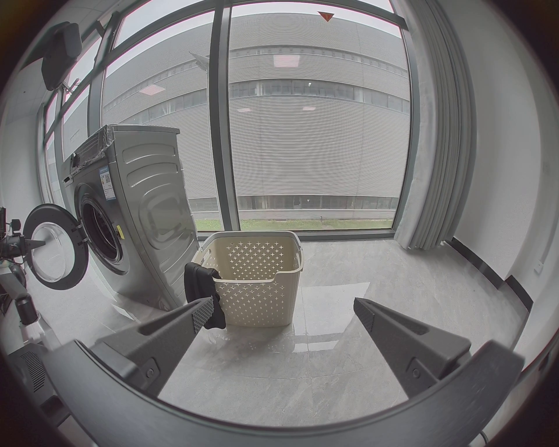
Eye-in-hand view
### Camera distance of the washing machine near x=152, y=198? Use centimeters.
48.3

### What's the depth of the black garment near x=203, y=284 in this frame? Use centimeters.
40.7

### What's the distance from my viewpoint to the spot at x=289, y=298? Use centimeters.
48.8

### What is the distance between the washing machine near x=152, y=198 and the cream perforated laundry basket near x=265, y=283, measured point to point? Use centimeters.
54.3

